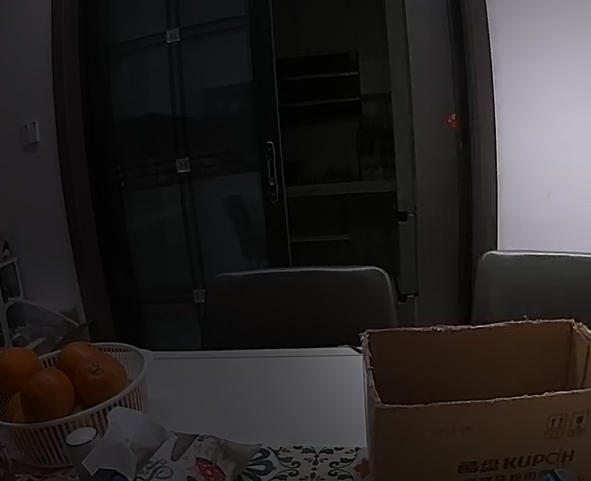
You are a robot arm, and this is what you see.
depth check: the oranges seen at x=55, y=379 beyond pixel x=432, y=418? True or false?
true
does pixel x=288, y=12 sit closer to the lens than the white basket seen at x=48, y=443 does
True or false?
false
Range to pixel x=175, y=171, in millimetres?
1763
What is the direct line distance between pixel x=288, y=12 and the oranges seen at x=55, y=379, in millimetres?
3063
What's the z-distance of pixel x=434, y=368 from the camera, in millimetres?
462
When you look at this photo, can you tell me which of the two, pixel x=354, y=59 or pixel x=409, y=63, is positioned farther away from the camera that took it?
pixel x=354, y=59
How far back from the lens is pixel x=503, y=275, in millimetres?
929
